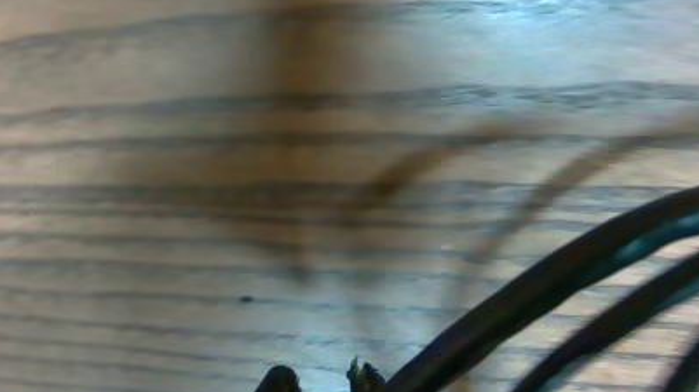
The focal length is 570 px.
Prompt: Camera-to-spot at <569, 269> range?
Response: Approximately 111 mm.

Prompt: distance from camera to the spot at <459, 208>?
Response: Approximately 109 mm.

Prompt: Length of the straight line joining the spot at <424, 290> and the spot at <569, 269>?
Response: Approximately 28 mm.

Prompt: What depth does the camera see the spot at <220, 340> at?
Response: Approximately 118 mm.

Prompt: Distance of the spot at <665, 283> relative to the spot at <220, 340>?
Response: Approximately 90 mm.

